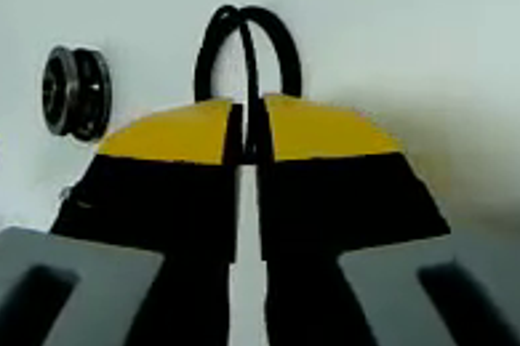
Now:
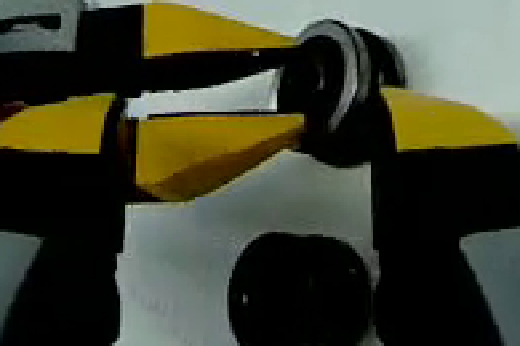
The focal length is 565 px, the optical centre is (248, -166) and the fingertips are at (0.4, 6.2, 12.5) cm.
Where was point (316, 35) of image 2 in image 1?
[52, 60]
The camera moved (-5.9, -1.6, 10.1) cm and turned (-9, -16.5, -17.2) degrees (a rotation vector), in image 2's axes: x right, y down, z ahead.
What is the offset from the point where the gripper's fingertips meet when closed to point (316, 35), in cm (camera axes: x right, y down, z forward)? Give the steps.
Same point in image 1: (52, 60)
Lens distortion: too large to triangulate
Depth ~ 16.1 cm
Right of the camera ~ 2.0 cm
Down from the camera ~ 6.1 cm
Offset = (right, down, depth) - fingertips = (2.0, 6.1, 16.1) - (0.4, 6.2, 12.5) = (1.6, -0.1, 3.6) cm
Is that point where the fingertips would close? no
